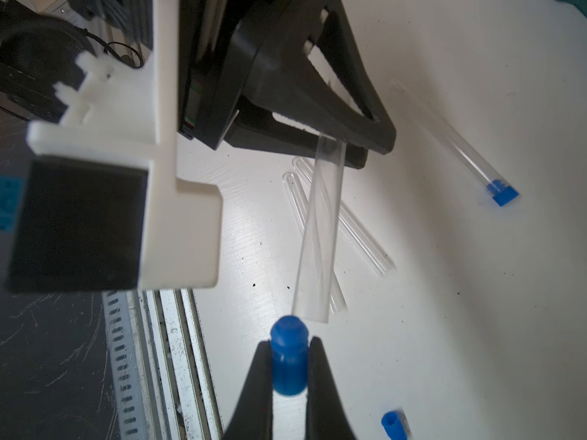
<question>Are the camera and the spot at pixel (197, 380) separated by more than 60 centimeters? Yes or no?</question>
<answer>no</answer>
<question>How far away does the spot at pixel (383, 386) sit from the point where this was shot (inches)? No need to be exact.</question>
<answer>9</answer>
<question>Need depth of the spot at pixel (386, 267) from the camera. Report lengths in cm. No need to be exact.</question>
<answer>25</answer>
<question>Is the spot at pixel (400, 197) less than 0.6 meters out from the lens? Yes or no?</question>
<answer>yes</answer>
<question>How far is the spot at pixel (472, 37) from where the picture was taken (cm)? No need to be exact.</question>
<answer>26</answer>
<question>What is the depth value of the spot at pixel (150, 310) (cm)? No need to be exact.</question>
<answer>30</answer>
